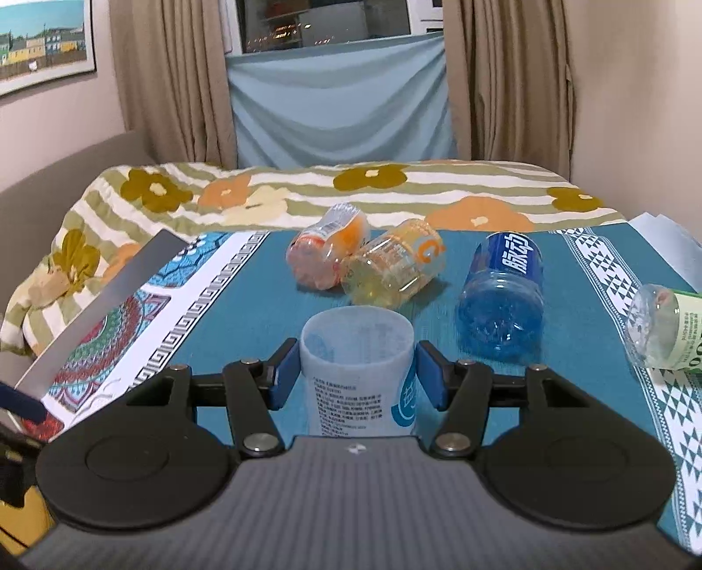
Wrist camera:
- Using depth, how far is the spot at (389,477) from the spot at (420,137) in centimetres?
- 163 cm
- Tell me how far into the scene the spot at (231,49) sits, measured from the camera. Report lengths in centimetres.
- 133 cm from the camera.
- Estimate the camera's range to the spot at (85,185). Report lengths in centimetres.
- Roughly 100 cm.
